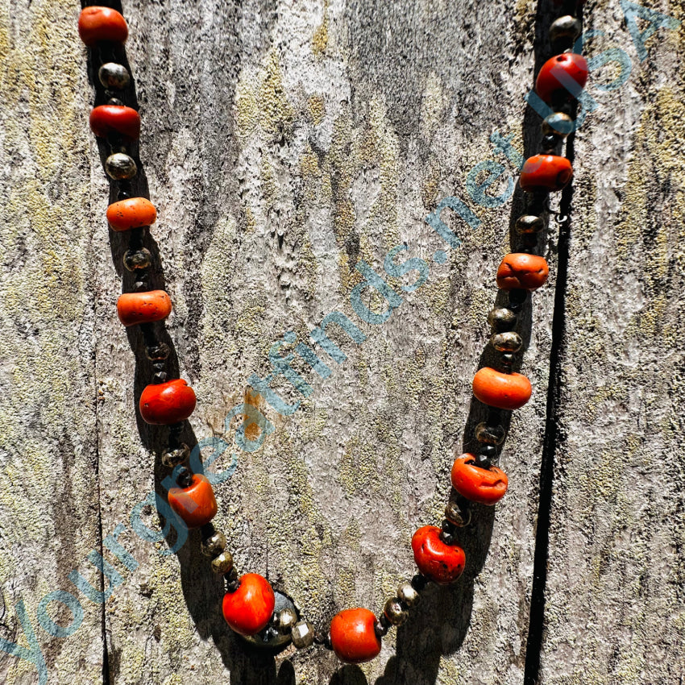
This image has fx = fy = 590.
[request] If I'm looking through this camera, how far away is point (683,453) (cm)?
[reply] Close to 9.6 cm.
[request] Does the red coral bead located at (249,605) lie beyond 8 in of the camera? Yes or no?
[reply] no
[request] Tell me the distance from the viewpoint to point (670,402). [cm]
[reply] It's 9.6 cm away.
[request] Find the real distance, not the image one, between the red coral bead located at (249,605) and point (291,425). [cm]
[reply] approx 3.0 cm
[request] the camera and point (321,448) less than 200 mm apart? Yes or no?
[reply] yes
